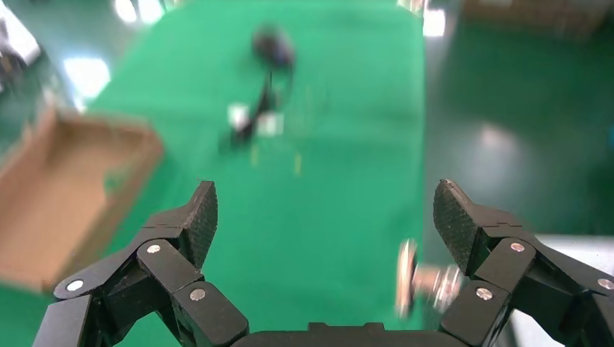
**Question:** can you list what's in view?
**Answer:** black gripper fingers, a green surface, an open brown box, a blurry dark object with some white bits, and a blurry copper-coloured and clear item

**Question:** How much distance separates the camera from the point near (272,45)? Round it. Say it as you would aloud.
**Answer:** Sixty-two centimetres

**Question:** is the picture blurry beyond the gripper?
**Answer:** yes, everything past the gripper is out of focus.

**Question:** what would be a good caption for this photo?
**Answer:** a black two-fingered gripper hovers over a green work surface with a few blurry items on it.

